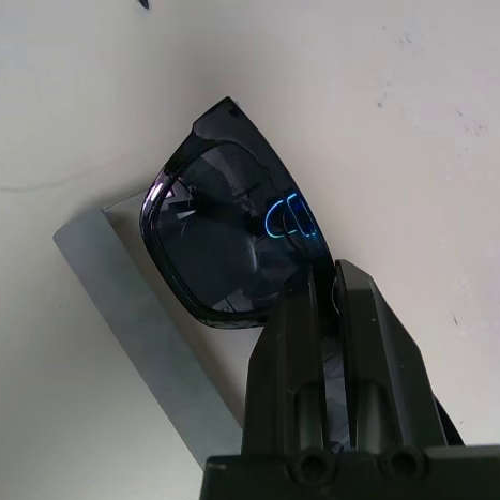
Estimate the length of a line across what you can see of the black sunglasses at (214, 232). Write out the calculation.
True size ~ 5.2 cm
Opposite edges: (161, 273), (290, 176)
Size in pixels = sqrt((290 - 161)**2 + (273 - 176)**2) = 161 px
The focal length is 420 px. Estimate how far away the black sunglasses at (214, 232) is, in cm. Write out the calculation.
Depth = focal length * true size / size in pixels = 420 * 5.2 / 161 = 13.6 cm
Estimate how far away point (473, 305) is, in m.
0.271
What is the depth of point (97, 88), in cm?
21.5
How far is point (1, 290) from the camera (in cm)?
18.0
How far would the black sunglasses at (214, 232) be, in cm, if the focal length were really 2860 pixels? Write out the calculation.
Depth = focal length * true size / size in pixels = 2860 * 5.2 / 161 = 92.4 cm
